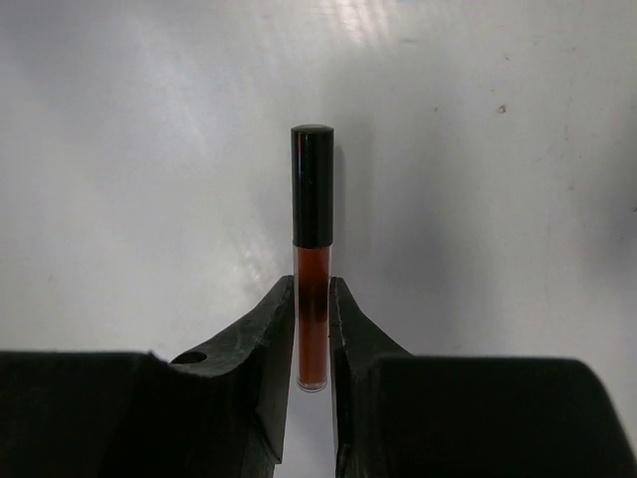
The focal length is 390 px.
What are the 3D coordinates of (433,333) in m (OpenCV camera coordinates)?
(0.046, 0.042, 0.170)

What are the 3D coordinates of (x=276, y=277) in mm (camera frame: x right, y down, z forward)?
(-22, 18, 166)

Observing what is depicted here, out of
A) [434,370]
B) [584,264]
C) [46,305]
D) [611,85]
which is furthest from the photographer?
[46,305]

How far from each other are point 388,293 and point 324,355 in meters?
0.04

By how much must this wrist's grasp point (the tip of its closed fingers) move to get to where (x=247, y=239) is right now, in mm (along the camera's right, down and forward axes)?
(-27, -18, 12)

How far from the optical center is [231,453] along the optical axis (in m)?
0.06

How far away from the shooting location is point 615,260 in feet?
0.50

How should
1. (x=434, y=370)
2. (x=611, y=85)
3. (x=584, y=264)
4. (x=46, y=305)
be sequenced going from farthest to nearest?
(x=46, y=305) > (x=584, y=264) > (x=611, y=85) > (x=434, y=370)

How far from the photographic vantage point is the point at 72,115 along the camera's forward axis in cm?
14.7

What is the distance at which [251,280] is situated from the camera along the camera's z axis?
0.551 feet

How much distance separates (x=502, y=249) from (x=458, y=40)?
0.08m

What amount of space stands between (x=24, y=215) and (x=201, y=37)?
110 millimetres

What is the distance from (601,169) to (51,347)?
10.01 inches

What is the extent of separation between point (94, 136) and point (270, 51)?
3.03 inches

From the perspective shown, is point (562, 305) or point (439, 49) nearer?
point (439, 49)

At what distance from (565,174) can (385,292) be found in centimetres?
8.1

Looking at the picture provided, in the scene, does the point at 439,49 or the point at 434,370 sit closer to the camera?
the point at 434,370

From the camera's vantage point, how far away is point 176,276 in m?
0.17

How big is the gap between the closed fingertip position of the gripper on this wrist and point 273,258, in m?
0.02

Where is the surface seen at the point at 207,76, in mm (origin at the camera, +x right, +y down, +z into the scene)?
(-43, -57, 138)

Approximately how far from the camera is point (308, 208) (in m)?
0.13

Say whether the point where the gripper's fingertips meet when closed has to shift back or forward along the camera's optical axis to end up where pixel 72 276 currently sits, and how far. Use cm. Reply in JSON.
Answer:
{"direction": "forward", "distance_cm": 2.6}

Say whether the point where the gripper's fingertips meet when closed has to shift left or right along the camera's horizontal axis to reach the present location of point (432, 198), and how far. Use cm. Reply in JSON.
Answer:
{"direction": "right", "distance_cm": 4.6}

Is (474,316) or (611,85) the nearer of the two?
(611,85)

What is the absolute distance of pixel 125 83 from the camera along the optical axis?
141 millimetres

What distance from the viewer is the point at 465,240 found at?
6.03 inches

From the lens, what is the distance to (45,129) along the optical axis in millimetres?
150
